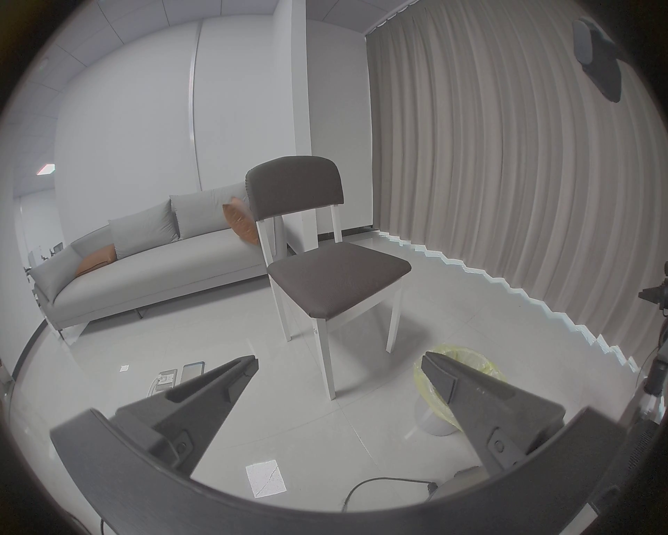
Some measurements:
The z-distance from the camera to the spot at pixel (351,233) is 2.37 m.
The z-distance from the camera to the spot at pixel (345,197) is 2.11 m.
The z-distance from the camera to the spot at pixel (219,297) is 1.21 m.
